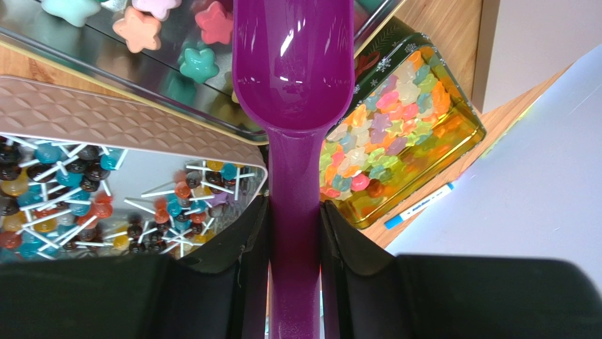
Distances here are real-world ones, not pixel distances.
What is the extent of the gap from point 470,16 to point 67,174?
1.116 ft

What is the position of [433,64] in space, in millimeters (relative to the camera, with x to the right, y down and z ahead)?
(110, -84, 242)

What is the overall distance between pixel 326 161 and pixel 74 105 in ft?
0.683

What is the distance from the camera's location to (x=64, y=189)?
226 millimetres

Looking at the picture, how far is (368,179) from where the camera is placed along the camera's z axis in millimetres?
364

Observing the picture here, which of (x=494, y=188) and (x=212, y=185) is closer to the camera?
(x=212, y=185)

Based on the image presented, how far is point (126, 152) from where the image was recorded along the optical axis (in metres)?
0.221

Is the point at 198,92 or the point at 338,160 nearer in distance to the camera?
the point at 198,92

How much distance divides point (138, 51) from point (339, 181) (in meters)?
0.237

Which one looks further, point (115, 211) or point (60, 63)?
point (115, 211)

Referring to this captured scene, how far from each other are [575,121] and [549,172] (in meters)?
0.071

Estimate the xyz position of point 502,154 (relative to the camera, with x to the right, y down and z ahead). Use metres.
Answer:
(0.307, -0.021, 0.448)

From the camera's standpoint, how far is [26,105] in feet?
0.531

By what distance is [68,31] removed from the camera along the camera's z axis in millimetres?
146

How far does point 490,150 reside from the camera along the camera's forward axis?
0.461 m

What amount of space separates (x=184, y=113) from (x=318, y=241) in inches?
4.11

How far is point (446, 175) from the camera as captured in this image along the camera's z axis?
456mm

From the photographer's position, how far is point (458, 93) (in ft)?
0.833

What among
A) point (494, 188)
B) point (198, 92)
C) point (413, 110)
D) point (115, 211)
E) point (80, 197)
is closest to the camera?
point (198, 92)

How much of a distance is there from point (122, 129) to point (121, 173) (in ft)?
0.243

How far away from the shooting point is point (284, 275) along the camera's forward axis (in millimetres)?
117

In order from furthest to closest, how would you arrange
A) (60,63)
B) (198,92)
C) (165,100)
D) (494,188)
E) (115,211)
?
(494,188) → (115,211) → (198,92) → (165,100) → (60,63)

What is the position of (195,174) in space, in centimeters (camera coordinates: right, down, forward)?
(-8.8, 0.5, 26.3)
